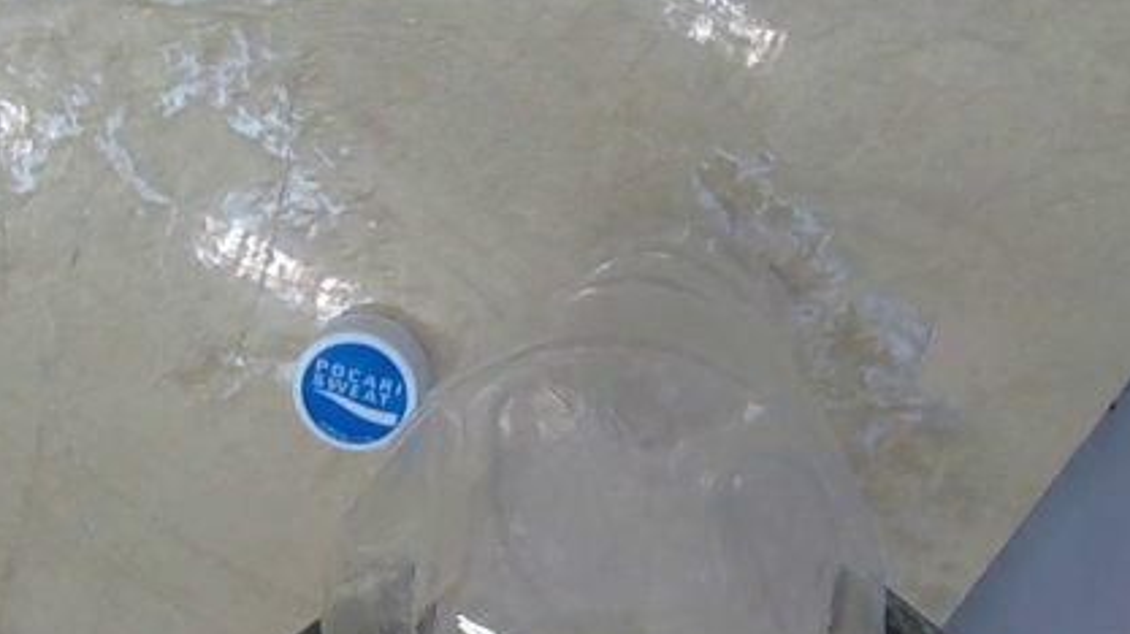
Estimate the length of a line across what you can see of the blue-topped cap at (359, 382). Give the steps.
Actual span ≈ 3.2 cm
Endpoints: (313, 433), (407, 331)
Apparent span = √((407 − 313)² + (433 − 331)²) = 139 px
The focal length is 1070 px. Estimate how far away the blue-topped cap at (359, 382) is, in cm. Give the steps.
Depth = focal length × actual span ÷ apparent span = 1070 × 3.2 ÷ 139 = 24.6 cm
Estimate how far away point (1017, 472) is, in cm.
27.9
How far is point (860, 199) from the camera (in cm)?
25.1
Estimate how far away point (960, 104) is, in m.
0.244
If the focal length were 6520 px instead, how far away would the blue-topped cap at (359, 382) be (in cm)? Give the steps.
Depth = focal length × actual span ÷ apparent span = 6520 × 3.2 ÷ 139 = 150.1 cm
